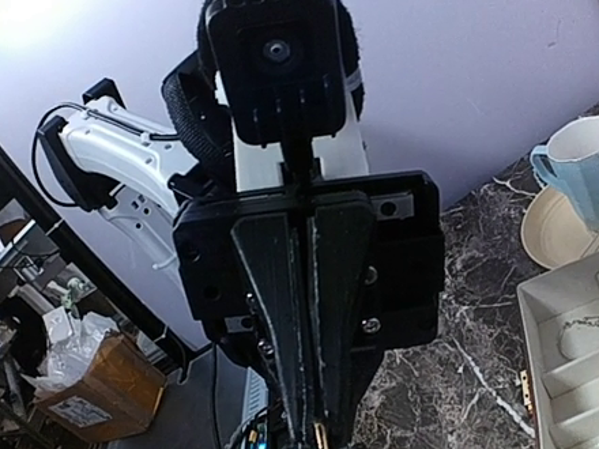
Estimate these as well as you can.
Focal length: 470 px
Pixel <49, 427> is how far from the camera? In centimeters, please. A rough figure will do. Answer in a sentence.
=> The estimated depth of pixel <49, 427> from the camera is 311cm.
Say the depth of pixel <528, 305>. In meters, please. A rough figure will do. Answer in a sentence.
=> Pixel <528, 305> lies at roughly 0.40m from the camera.
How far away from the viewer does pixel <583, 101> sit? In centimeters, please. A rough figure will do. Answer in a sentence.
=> Pixel <583, 101> sits 69cm from the camera.
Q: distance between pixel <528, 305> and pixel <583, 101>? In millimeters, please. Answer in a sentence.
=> Pixel <528, 305> and pixel <583, 101> sit about 499mm from each other.
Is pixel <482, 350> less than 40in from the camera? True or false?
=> True.
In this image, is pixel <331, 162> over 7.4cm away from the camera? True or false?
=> True.
